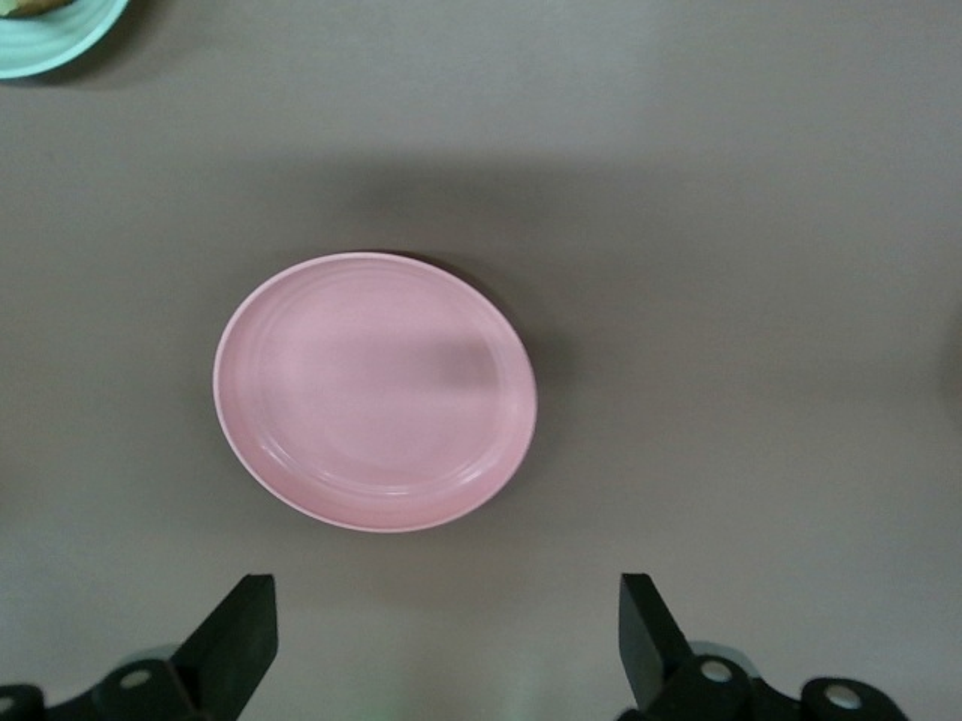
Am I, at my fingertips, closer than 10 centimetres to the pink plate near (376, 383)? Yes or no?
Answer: no
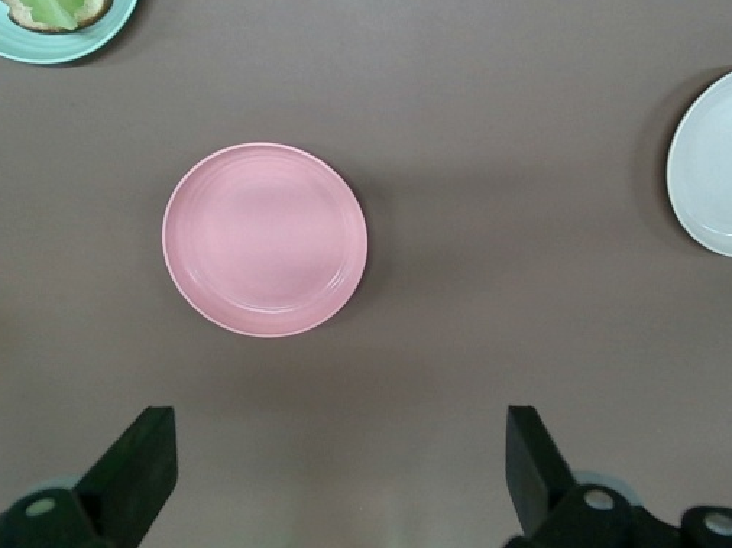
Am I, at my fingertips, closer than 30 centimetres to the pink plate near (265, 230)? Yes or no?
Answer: no
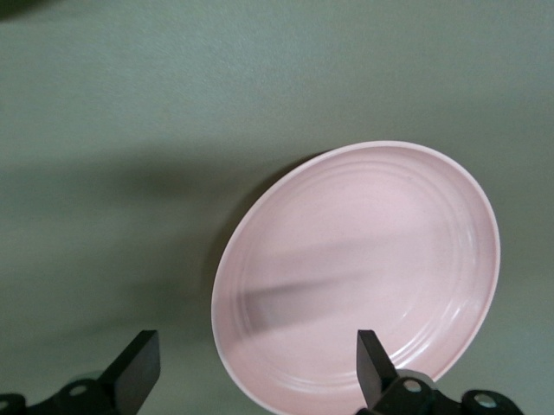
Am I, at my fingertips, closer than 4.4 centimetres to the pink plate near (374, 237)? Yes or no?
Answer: no
